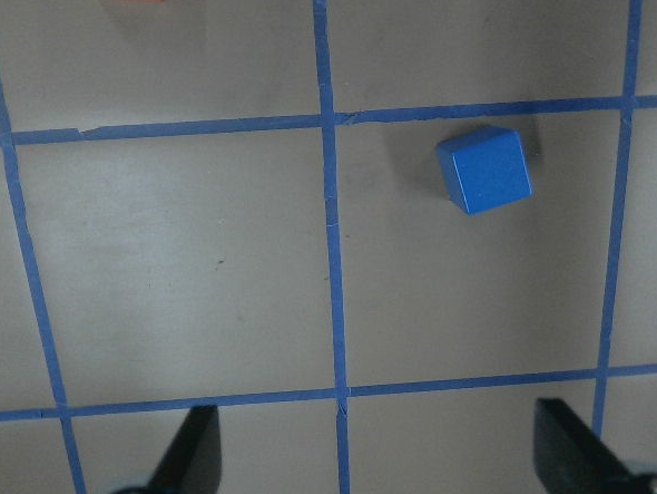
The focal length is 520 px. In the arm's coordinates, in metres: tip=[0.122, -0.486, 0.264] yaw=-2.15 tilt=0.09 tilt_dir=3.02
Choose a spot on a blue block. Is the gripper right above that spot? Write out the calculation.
Blue block: at (484, 171)
Spot straight below the gripper: (336, 233)
Error right in the picture ≈ 0.103 m
Error up in the picture ≈ 0.053 m
Picture right, in the arm's axes = (cos(yaw), sin(yaw)) = (cos(-2.15), sin(-2.15)) = (-0.547, -0.837)
Picture up, in the arm's axes = (-sin(yaw), cos(yaw)) = (0.837, -0.547)
Move = error right · picture right + error up · picture up = 0.103 · (-0.547, -0.837) + 0.053 · (0.837, -0.547) = (-0.012, -0.115) m
Target = tip + move = (0.122, -0.486) + (-0.012, -0.115) = (0.110, -0.601) m
Length of the move = √((-0.012)² + (-0.115)²) = 0.116 m
Lined up (within 0.02 m)? 0.116 ≥ 0.02, so no
